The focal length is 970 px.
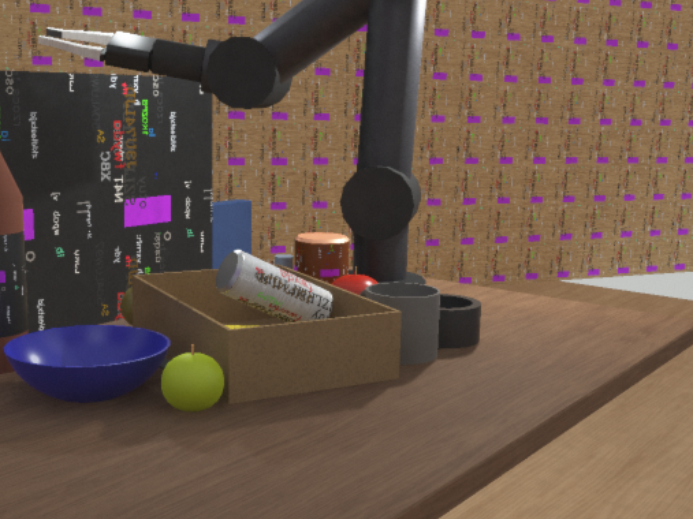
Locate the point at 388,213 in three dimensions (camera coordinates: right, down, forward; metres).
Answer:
(0.060, -0.065, 1.379)

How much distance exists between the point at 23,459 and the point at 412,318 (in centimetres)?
46.0

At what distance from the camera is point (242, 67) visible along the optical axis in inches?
56.80

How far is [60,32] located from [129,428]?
81.4 centimetres

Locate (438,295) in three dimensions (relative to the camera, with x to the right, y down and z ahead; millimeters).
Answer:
(106, 42, 1122)

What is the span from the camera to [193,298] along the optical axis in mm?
1241

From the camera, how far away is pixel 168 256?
183.9 cm

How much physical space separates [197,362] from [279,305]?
0.648 feet

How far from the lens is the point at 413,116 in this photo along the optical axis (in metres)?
1.393

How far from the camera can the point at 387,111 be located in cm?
137.1

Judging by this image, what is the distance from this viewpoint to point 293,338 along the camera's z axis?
3.219 ft

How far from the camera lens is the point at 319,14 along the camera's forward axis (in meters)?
1.394

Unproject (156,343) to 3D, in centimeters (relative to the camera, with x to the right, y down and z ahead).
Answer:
(-20.1, 8.9, 103.1)

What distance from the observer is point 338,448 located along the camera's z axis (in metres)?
0.853

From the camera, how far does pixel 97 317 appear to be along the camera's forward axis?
171.5 centimetres
